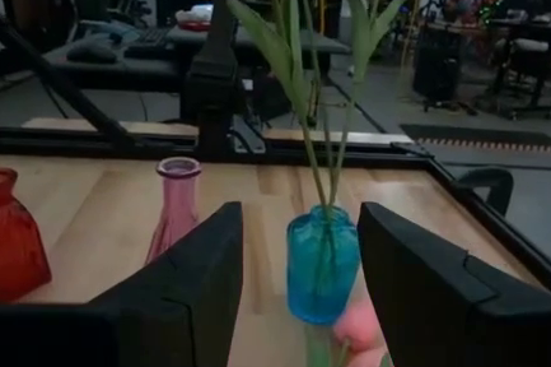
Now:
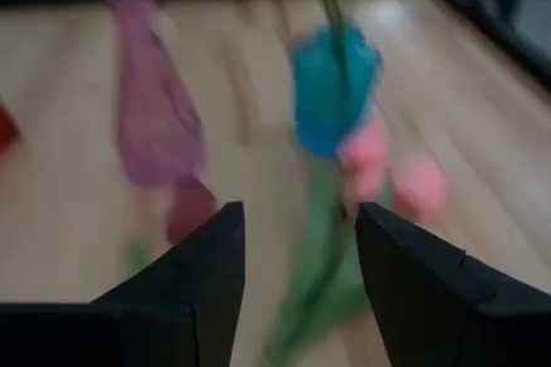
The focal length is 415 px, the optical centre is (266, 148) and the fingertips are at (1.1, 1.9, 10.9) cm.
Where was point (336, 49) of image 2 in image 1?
[326, 228]
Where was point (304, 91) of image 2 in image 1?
[295, 262]
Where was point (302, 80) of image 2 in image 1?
[293, 252]
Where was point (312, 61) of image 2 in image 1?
[304, 236]
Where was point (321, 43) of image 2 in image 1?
[313, 221]
